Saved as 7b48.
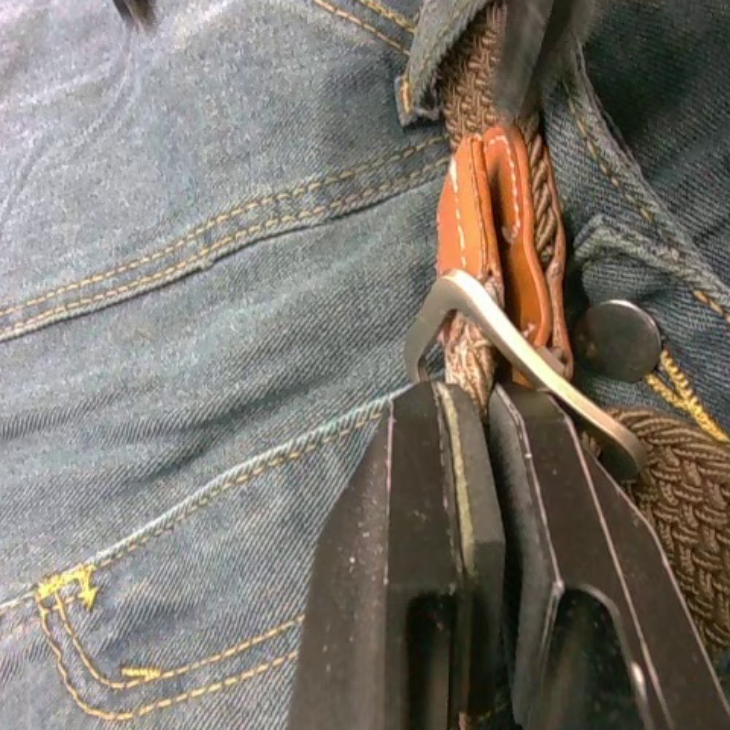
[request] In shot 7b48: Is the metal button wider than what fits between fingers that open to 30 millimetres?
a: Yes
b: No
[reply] b: No
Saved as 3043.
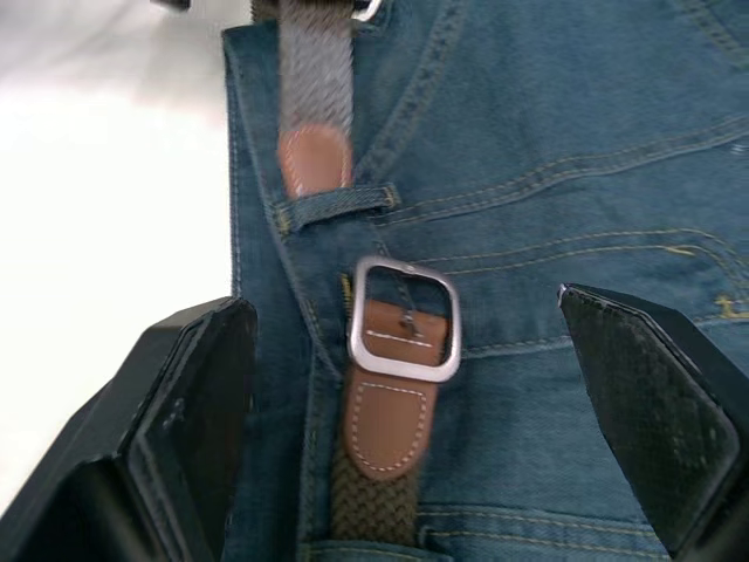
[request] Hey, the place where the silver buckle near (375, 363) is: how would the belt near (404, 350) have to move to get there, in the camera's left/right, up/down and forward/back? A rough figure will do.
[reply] 8 millimetres to the left, 3 millimetres down, 4 millimetres back
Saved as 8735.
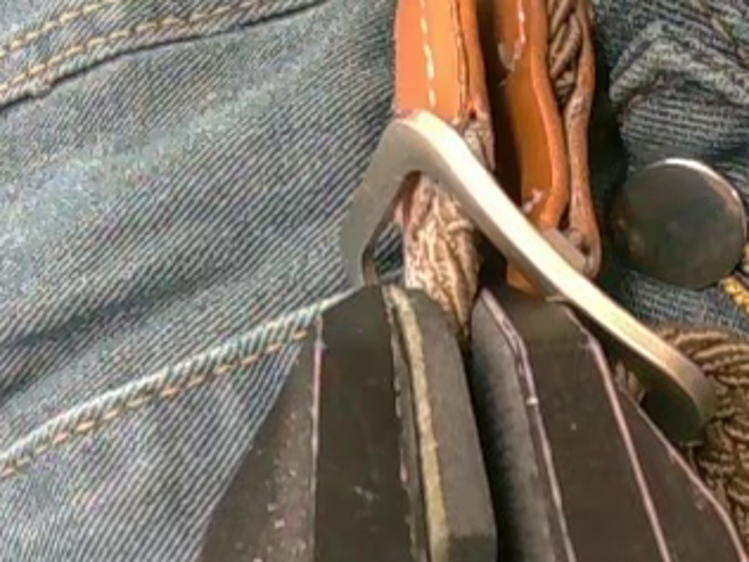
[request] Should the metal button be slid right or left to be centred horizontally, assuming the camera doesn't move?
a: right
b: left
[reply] b: left
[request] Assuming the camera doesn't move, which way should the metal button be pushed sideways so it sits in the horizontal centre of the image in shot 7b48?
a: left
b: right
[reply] a: left
